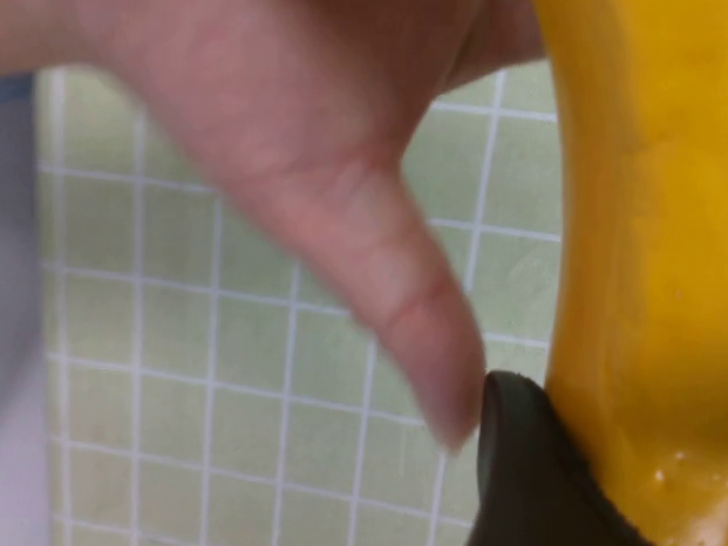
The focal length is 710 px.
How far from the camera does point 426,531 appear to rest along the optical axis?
350mm

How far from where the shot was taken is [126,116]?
1.099 ft

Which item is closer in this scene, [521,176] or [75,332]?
[521,176]

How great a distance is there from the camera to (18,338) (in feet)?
1.267

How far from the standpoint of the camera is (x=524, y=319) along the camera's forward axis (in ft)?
1.025

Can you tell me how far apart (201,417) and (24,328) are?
110 millimetres

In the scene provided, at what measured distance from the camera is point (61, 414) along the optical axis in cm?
38.4

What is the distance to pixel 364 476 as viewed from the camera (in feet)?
1.151

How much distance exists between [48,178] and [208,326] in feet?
0.347

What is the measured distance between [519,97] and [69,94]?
20.7 cm

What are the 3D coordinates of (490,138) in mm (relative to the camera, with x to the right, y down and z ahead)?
(53, -56, 298)

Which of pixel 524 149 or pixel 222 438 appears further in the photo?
pixel 222 438

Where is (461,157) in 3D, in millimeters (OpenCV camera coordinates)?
(41, -49, 302)

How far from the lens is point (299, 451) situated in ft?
1.168

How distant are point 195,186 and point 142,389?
0.112 m

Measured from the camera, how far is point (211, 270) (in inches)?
13.51

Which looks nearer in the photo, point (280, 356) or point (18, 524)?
point (280, 356)

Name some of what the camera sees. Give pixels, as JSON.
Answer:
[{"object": "banana", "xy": [650, 227]}]
